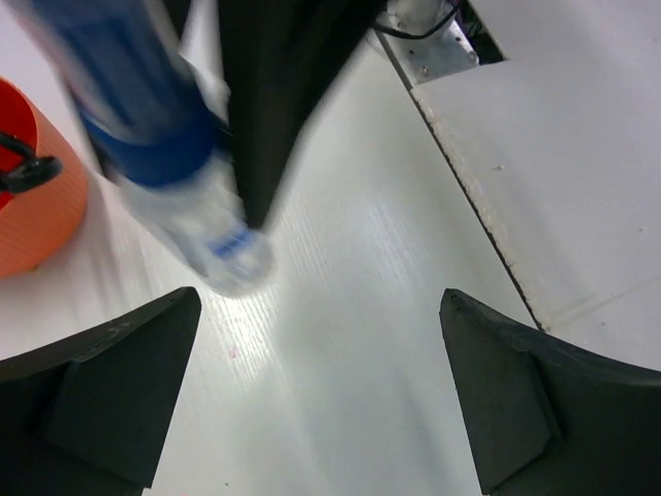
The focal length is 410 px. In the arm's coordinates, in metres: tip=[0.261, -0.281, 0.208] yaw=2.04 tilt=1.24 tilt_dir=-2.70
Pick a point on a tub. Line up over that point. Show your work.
Tub: pixel (41, 196)
Where the gripper would land: (310, 356)
Offset right in the picture ≈ -0.199 m
Offset up in the picture ≈ 0.105 m
Picture right, in the arm's axes = (cos(yaw), sin(yaw)) = (cos(2.04), sin(2.04)) = (-0.452, 0.892)
Picture up, in the arm's axes = (-sin(yaw), cos(yaw)) = (-0.892, -0.452)
Move = offset right × picture right + offset up × picture up = -0.199 × (-0.452, 0.892) + 0.105 × (-0.892, -0.452) = (-0.004, -0.225) m
New position = tip + move = (0.261, -0.281) + (-0.004, -0.225) = (0.257, -0.506) m
Length of the move = √((-0.004)² + (-0.225)²) = 0.225 m
Lined up already (within 0.02 m)? 0.225 ≥ 0.02, so no
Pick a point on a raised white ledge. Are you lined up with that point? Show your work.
Raised white ledge: pixel (558, 155)
Where the gripper would land: (310, 356)
Offset right in the picture ≈ 0.260 m
Offset up in the picture ≈ 0.207 m
Picture right, in the arm's axes = (cos(yaw), sin(yaw)) = (cos(2.04), sin(2.04)) = (-0.452, 0.892)
Picture up, in the arm's axes = (-sin(yaw), cos(yaw)) = (-0.892, -0.452)
Move = offset right × picture right + offset up × picture up = 0.260 × (-0.452, 0.892) + 0.207 × (-0.892, -0.452) = (-0.302, 0.138) m
New position = tip + move = (0.261, -0.281) + (-0.302, 0.138) = (-0.041, -0.143) m
Length of the move = √((-0.302)² + 0.138²) = 0.332 m
Lined up (within 0.02 m)? 0.332 ≥ 0.02, so no
